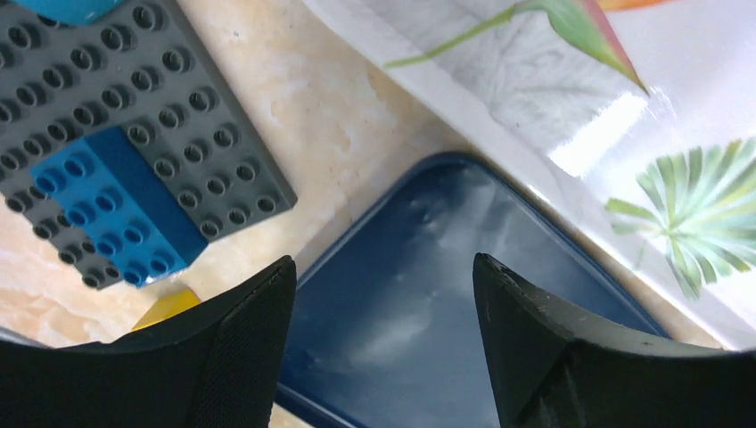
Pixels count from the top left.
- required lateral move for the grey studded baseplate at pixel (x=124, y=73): Left.
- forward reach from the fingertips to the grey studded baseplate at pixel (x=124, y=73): 55 millimeters.
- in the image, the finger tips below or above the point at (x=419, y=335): Above.
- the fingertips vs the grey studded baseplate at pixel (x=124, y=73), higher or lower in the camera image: Lower.
